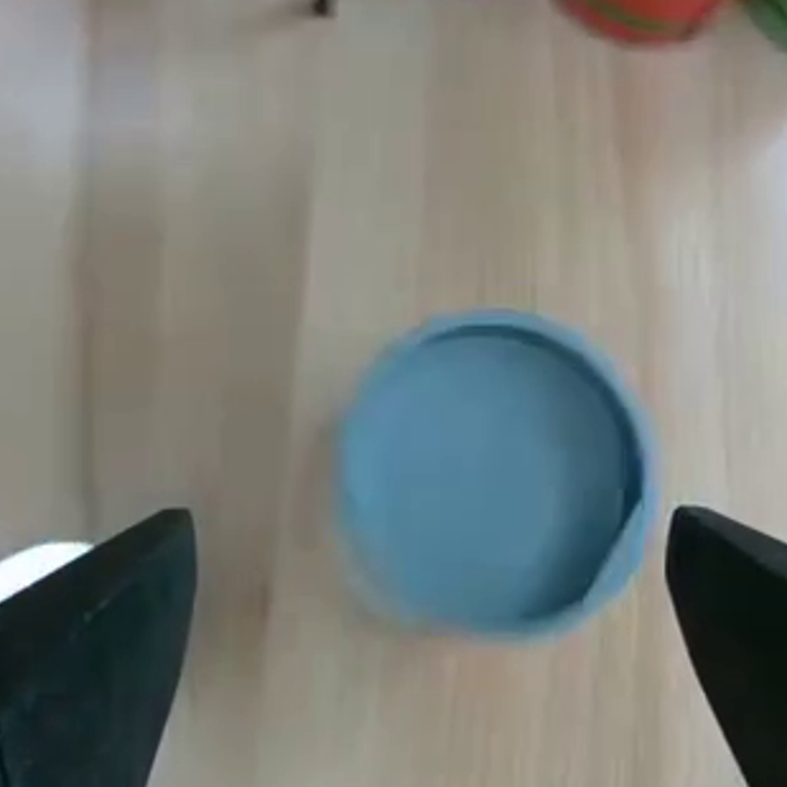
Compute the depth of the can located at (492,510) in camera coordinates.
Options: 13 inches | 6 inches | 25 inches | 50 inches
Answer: 6 inches
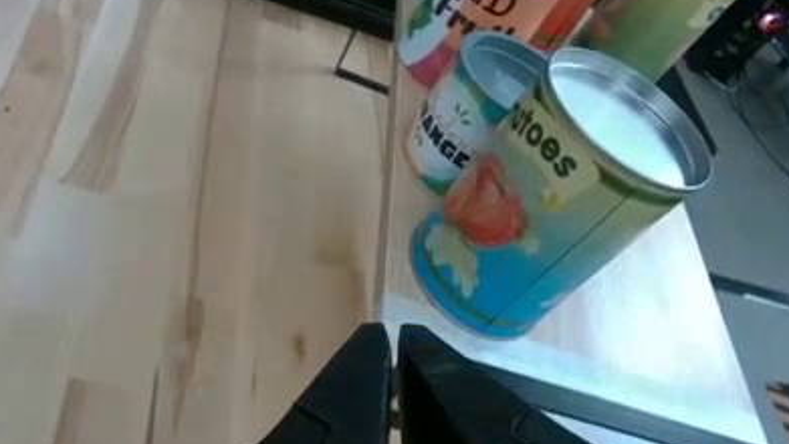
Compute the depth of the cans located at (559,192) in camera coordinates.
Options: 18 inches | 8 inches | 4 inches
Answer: 8 inches
